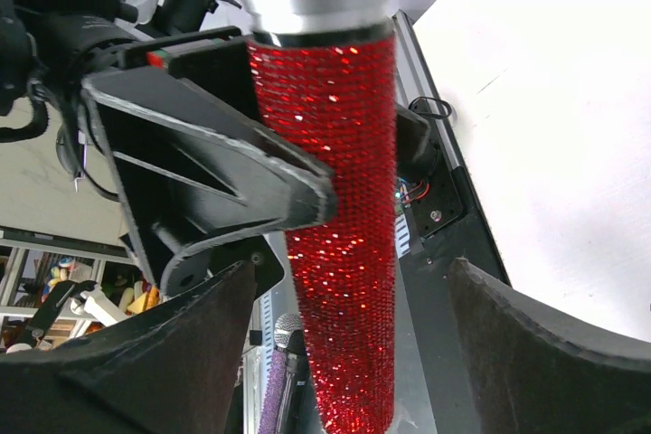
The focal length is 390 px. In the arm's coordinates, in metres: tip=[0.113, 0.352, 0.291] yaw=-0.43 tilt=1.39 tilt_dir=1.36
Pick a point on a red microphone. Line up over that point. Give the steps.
Red microphone: at (324, 40)
Spot straight below the gripper: (351, 267)
Error right in the image ≈ 0.055 m, after correcting for the viewing angle (in raw pixels, the point is left of the landing spot)
Error up in the image ≈ 0.033 m
Image right, in the arm's axes = (cos(yaw), sin(yaw)) = (cos(-0.43), sin(-0.43)) = (0.909, -0.417)
Image up, in the arm's axes = (-sin(yaw), cos(yaw)) = (0.417, 0.909)
Move = error right × image right + error up × image up = 0.055 × (0.909, -0.417) + 0.033 × (0.417, 0.909) = (0.064, 0.007) m
New position = tip + move = (0.113, 0.352) + (0.064, 0.007) = (0.177, 0.359) m
Length of the move = √(0.064² + 0.007²) = 0.064 m
Lined up before moving (within 0.02 m)? 0.064 ≥ 0.02, so no
